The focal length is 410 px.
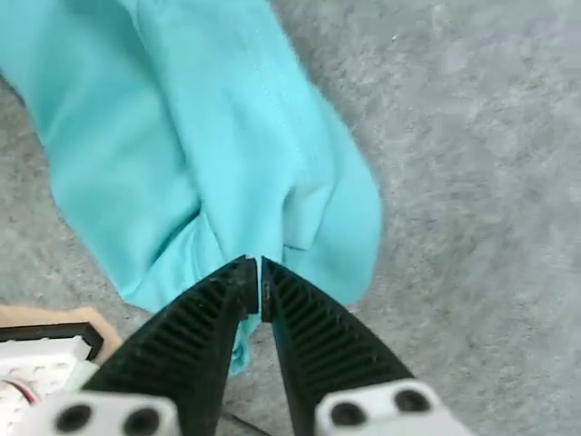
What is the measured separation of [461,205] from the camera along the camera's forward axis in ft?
0.709

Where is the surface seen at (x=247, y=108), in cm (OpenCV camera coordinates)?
(-1.6, -4.4, 17.4)

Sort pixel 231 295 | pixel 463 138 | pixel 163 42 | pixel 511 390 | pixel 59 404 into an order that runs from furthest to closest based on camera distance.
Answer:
pixel 511 390, pixel 463 138, pixel 163 42, pixel 231 295, pixel 59 404

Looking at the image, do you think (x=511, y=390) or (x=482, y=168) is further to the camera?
(x=511, y=390)

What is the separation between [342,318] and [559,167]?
0.586 feet

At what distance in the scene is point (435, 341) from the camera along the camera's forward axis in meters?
0.238

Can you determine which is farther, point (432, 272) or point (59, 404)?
point (432, 272)

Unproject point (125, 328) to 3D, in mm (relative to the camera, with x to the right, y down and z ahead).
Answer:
(-82, 60, 214)

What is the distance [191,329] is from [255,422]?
170mm

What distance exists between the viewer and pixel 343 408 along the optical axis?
0.076 metres

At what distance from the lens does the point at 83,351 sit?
202mm

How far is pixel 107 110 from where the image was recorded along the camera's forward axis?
174mm

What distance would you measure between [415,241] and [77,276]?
0.565ft

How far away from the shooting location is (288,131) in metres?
0.176

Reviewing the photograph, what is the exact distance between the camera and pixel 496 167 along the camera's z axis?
0.212 m

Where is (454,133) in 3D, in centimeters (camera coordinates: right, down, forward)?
(8.4, -3.9, 20.5)

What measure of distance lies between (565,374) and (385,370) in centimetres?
24.0

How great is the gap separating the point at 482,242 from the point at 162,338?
187mm

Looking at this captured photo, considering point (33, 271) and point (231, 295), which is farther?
point (33, 271)

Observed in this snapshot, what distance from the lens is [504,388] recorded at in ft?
0.835

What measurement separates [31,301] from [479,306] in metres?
0.237

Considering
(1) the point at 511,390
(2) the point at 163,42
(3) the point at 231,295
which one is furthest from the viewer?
(1) the point at 511,390

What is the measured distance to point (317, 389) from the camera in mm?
84
